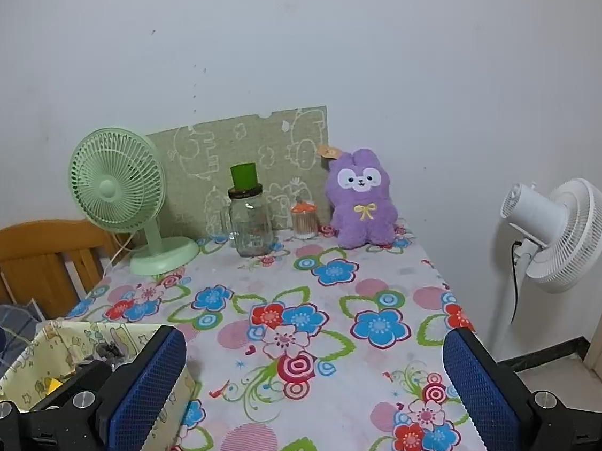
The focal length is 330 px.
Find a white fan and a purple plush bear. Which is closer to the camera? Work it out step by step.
White fan: pixel (566, 225), depth ≈ 58.7 cm
Purple plush bear: pixel (359, 184), depth ≈ 67.0 cm
Comparison: 58.7 < 67.0
Answer: white fan
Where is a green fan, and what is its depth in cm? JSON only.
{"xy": [115, 166], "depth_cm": 51.9}
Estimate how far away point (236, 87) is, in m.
0.683
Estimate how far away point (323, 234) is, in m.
0.750
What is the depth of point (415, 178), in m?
0.767
